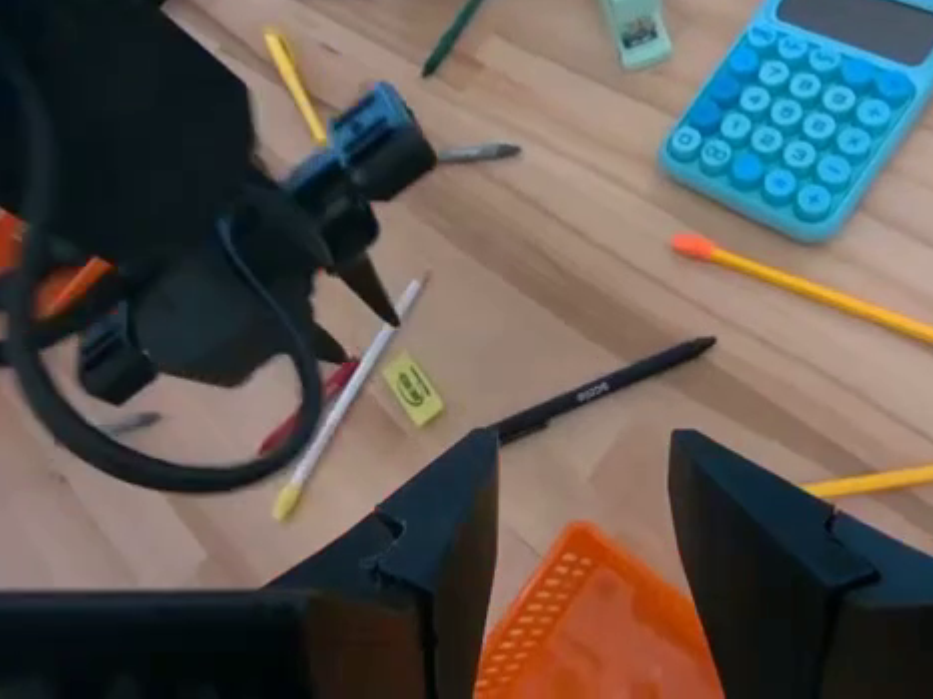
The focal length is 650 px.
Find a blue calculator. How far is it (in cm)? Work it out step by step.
Pixel: (795, 125)
Endpoints: (741, 36), (898, 144)
Size in the image = sqrt((898 - 741)^2 + (144 - 36)^2) = 191 px
True size: about 10.9 cm
Distance = focal length * true size / size in the image = 650 * 10.9 / 191 = 37.1 cm
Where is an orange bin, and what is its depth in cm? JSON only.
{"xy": [599, 635], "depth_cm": 32.8}
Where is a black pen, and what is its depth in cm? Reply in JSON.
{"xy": [531, 419], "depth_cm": 36.8}
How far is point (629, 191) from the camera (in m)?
0.399
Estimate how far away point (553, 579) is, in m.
0.304
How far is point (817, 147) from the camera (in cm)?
35.0
